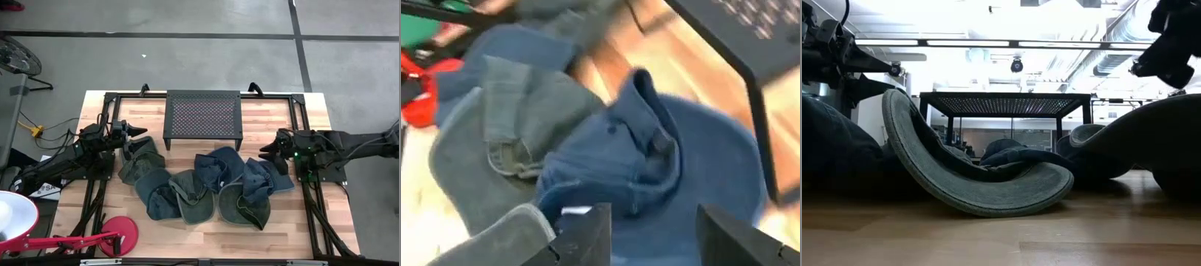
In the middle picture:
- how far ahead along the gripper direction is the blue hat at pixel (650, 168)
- 20.1cm.
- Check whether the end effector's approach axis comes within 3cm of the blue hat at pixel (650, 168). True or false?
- False.
